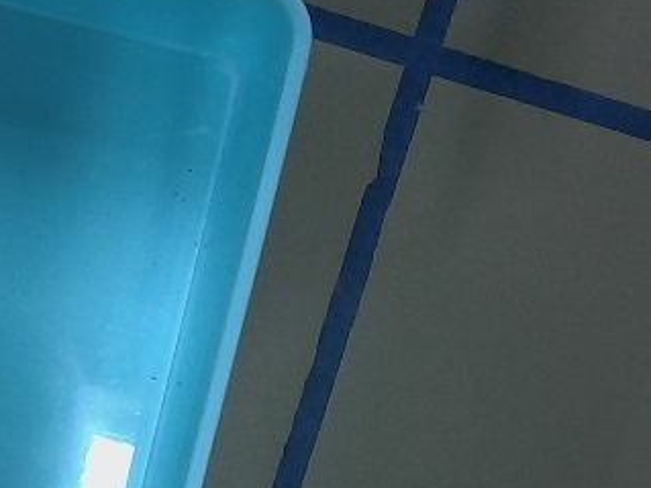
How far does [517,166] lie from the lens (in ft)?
1.125

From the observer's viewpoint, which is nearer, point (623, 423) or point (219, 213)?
point (219, 213)

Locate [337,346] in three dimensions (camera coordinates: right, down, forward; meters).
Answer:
(0.004, 0.037, 0.340)

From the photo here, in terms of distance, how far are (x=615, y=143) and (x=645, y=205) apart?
0.97 inches

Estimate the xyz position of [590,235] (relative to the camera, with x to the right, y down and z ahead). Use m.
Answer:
(0.094, -0.003, 0.349)

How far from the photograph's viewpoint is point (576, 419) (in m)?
0.354

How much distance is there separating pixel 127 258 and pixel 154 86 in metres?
0.059

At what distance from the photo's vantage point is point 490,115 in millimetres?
340

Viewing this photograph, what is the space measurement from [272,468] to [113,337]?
0.247ft

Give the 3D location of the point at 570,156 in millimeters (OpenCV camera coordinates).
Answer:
(85, -30, 345)

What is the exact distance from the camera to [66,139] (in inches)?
12.51

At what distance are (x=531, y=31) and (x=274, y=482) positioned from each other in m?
0.183

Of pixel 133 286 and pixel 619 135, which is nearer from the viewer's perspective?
pixel 133 286

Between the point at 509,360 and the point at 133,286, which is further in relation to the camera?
the point at 509,360

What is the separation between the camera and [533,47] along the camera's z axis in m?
0.340

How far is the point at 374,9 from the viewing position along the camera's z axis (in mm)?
331

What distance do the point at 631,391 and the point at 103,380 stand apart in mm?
192

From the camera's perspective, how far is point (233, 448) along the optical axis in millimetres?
338

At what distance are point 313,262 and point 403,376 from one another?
2.10 inches

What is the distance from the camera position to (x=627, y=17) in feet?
1.126

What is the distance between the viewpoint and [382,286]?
0.340 metres
